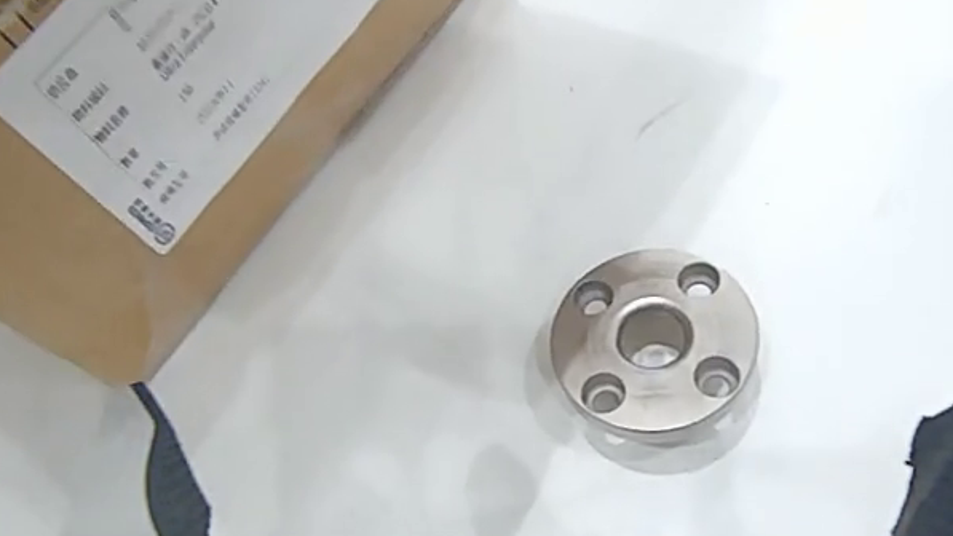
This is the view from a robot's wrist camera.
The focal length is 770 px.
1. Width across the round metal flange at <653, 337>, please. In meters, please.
~0.057 m
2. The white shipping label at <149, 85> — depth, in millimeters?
~220 mm
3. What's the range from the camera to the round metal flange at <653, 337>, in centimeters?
~21.2 cm
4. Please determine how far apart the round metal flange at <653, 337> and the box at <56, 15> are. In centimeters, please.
~17.4 cm
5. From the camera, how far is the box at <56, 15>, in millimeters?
~190 mm
